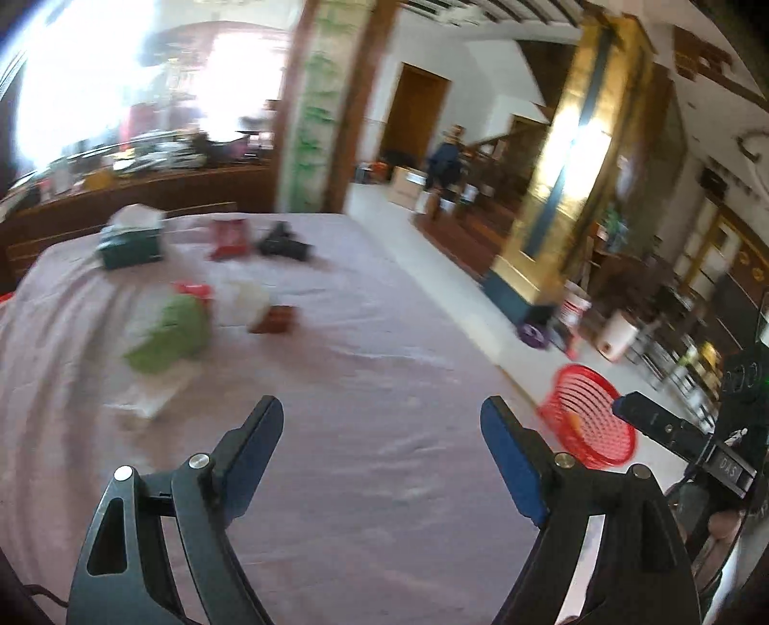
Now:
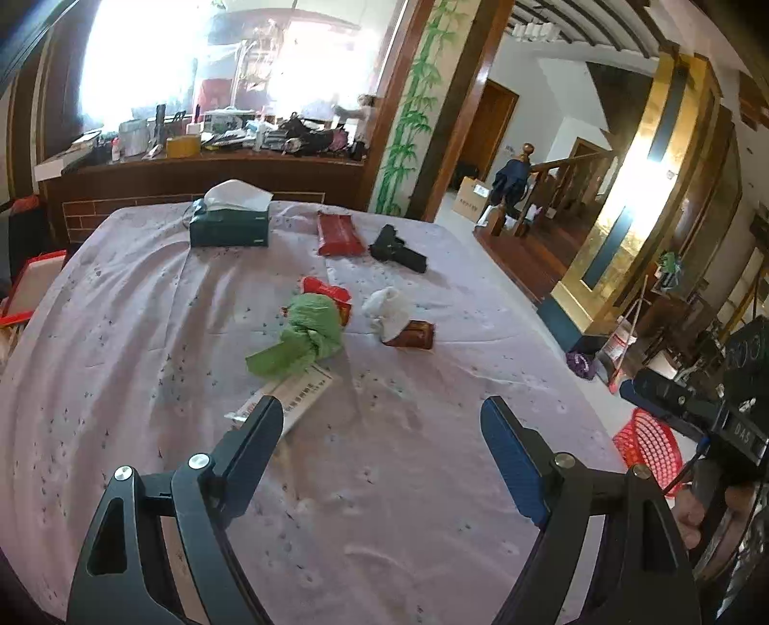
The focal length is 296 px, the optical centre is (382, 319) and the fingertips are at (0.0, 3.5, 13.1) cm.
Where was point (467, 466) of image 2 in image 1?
[322, 445]
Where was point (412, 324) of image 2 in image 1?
[274, 310]
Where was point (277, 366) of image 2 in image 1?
[147, 362]
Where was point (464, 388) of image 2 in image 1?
[328, 366]
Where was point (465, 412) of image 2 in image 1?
[324, 390]
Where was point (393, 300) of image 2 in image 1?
[243, 289]
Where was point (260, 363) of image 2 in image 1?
[134, 361]
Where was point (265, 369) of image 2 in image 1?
[139, 366]
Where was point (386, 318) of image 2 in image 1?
[245, 307]
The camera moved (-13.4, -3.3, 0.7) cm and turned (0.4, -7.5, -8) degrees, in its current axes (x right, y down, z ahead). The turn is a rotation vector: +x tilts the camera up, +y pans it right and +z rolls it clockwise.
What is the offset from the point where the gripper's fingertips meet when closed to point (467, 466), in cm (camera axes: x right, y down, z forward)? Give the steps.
Same point in image 1: (322, 445)
Lens distortion: too large to triangulate
Estimated depth ≈ 28.5 cm
Right of the camera ≈ 9.3 cm
Down from the camera ≈ 16.1 cm
Offset = (right, down, depth) - fingertips = (9.3, 16.1, 28.5) - (0.0, 3.5, 13.1) = (9.3, 12.6, 15.4) cm
Between the fingers? no
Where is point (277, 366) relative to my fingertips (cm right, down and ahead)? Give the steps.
Same point in image 1: (147, 362)
Lens distortion: too large to triangulate
Estimated depth ≈ 28.6 cm
Right of the camera ≈ -10.7 cm
Down from the camera ≈ 4.8 cm
Offset = (right, down, depth) - fingertips = (-10.7, 4.8, 28.6) - (0.0, 3.5, 13.1) = (-10.7, 1.3, 15.5) cm
Between the fingers? no
